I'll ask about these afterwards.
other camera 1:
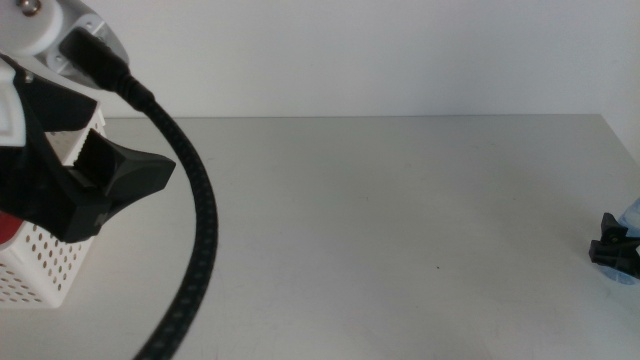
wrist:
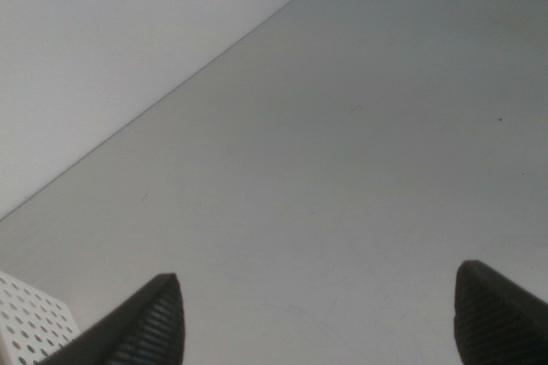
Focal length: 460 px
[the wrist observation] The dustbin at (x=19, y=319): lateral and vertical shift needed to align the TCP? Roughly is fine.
Left by 25 centimetres / down by 18 centimetres.
